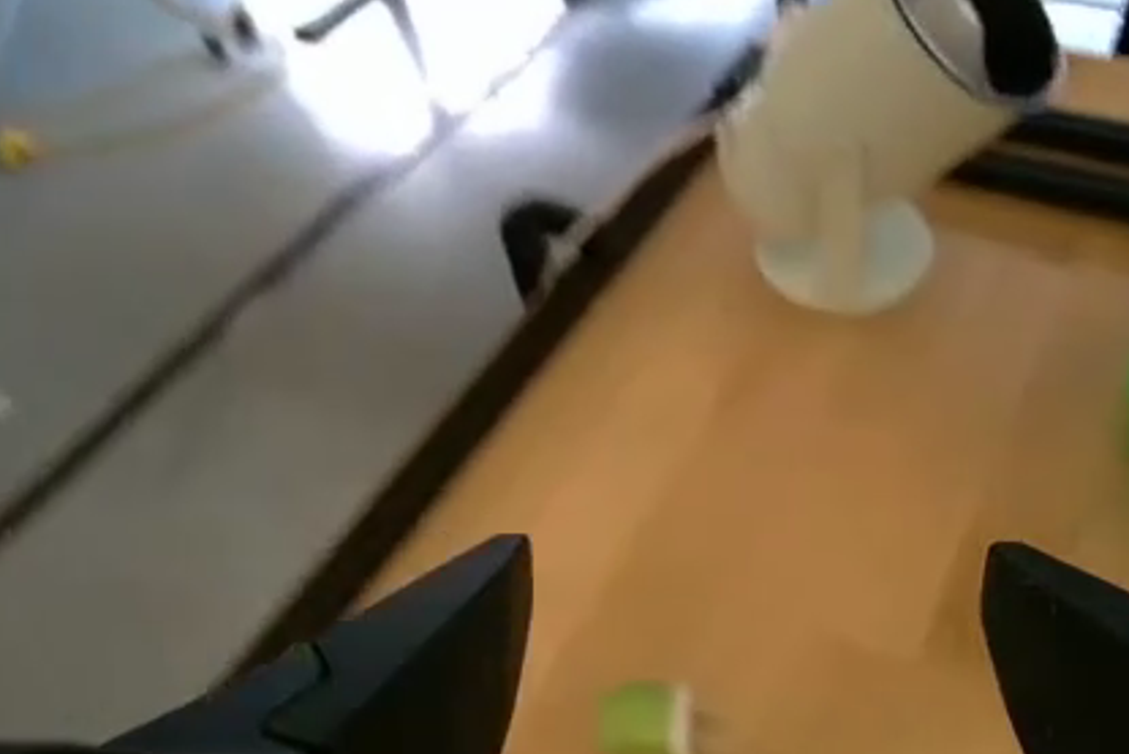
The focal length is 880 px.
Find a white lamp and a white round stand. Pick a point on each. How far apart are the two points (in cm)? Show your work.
White lamp: at (915, 61), depth ≈ 36.4 cm
White round stand: at (896, 232), depth ≈ 52.0 cm
Offset across the image ≈ 4.9 cm
Depth offset = 52.0 - 36.4 = 15.6 cm
Total distance = √(offset across the image² + depth offset²) = √(4.9² + 15.6²) = 16.4 cm
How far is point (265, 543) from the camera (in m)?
1.47
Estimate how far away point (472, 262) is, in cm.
187.3
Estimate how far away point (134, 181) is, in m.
2.19
